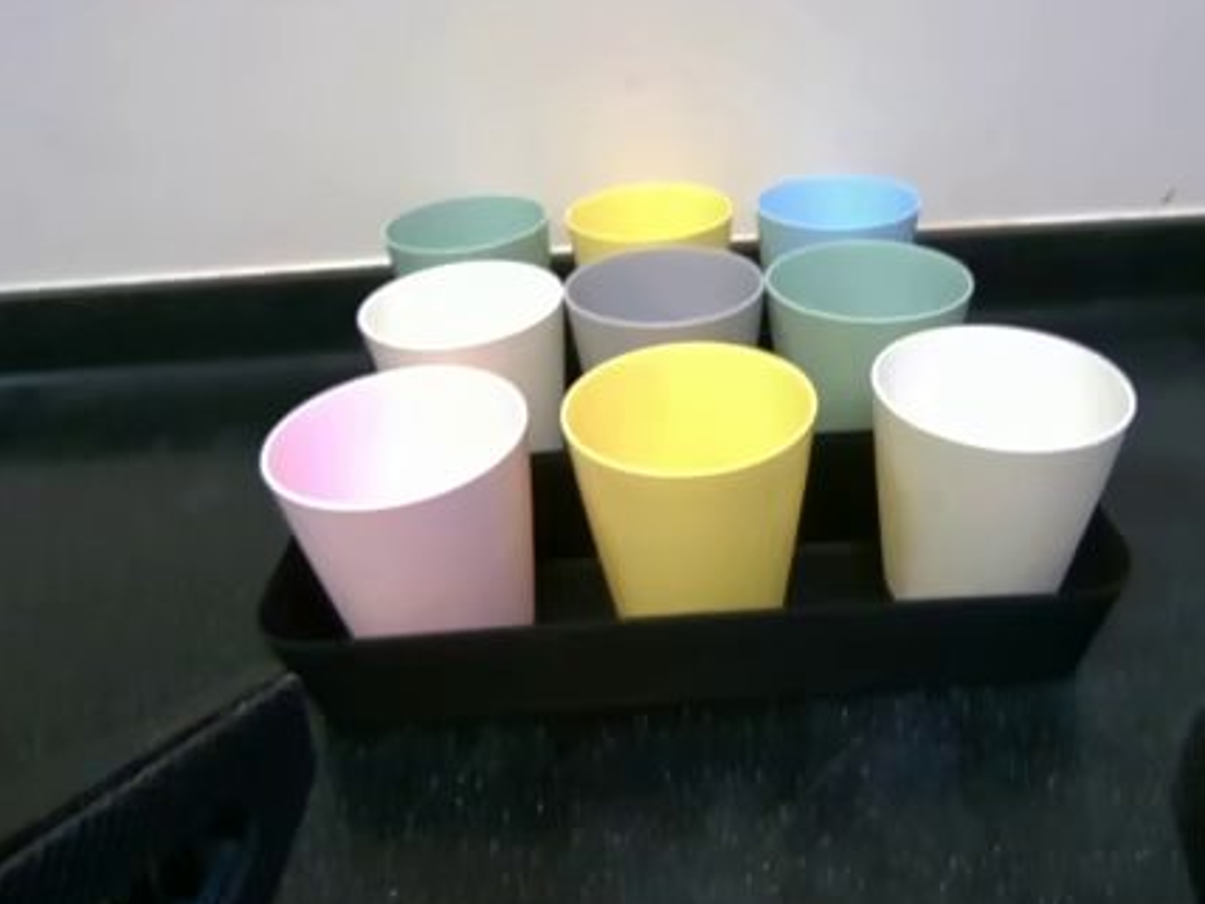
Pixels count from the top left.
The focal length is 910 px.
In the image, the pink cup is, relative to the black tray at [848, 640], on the left.
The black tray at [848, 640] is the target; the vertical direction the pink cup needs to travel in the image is down.
